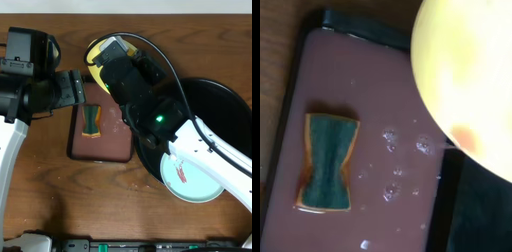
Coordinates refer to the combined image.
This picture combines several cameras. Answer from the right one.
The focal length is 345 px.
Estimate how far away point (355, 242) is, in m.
0.36
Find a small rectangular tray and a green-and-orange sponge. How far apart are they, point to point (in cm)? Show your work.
Small rectangular tray: at (362, 236), depth ≈ 36.2 cm
Green-and-orange sponge: at (328, 161), depth ≈ 33.1 cm
Offset across the image ≈ 8.7 cm
Depth offset = 36.2 - 33.1 = 3.1 cm
Total distance = √(offset across the image² + depth offset²) = √(8.7² + 3.1²) = 9.2 cm
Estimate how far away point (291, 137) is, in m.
0.35
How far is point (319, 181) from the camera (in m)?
0.33
